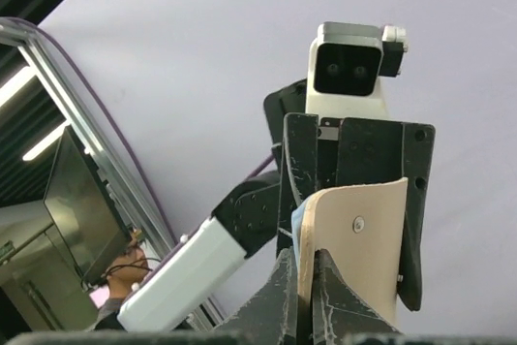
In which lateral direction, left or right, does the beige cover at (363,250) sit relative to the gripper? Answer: Right!
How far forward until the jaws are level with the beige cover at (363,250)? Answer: 11 millimetres in the pointing direction.
